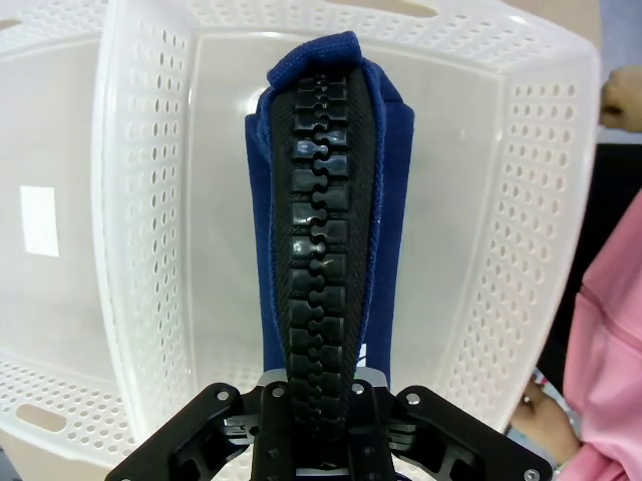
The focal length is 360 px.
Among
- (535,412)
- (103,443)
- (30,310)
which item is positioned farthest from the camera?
(535,412)

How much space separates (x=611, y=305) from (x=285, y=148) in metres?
0.36

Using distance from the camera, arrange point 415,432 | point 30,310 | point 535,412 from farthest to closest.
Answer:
point 535,412 → point 30,310 → point 415,432

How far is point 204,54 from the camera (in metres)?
0.18

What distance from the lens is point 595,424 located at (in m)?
0.28

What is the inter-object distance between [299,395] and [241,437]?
0.114 feet

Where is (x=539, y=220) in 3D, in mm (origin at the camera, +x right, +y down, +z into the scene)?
(113, -14, 166)

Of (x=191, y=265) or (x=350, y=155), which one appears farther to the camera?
(x=191, y=265)

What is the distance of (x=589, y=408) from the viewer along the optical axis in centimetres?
29.3

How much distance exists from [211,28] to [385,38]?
0.322 ft

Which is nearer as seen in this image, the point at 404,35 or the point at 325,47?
the point at 325,47

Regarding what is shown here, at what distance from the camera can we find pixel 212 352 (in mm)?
239

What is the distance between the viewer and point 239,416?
99 millimetres

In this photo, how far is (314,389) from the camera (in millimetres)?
84

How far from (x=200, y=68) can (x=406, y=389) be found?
192mm

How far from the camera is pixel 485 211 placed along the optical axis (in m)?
0.21

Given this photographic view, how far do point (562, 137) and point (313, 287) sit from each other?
0.496 feet

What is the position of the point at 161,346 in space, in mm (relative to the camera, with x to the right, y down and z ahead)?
(-92, 57, 191)

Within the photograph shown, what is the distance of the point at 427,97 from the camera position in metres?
0.19

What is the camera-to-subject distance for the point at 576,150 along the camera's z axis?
0.14 meters

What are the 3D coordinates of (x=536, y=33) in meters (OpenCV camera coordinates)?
(0.097, -0.097, 0.124)

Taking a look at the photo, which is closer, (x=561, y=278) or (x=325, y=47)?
(x=325, y=47)

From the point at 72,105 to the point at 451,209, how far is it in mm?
250
